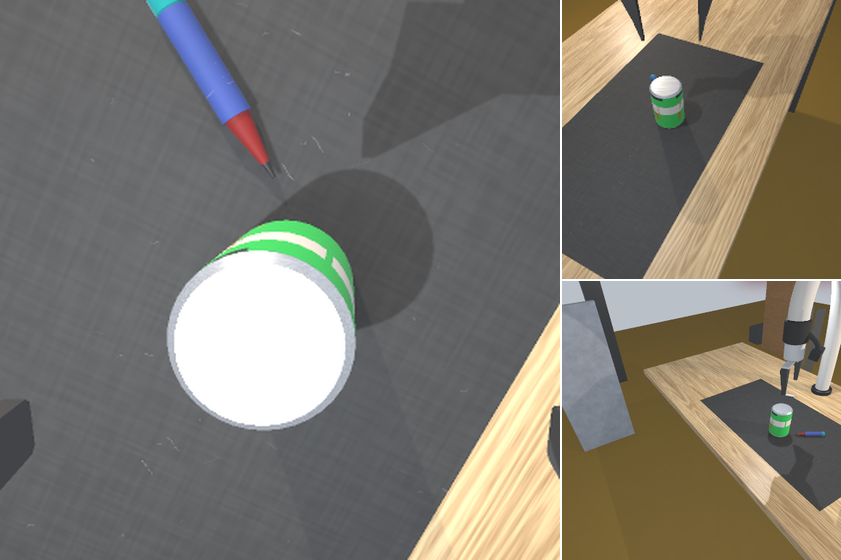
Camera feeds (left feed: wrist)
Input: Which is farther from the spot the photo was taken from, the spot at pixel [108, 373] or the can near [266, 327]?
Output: spot at pixel [108, 373]
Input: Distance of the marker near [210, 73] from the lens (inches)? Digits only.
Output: 12.0
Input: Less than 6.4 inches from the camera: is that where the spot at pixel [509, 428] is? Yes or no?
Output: No.
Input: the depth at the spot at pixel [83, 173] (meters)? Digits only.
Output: 0.339
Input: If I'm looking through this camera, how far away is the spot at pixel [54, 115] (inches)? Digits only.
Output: 13.2
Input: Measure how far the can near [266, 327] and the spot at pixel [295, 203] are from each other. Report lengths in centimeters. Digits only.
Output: 11.7
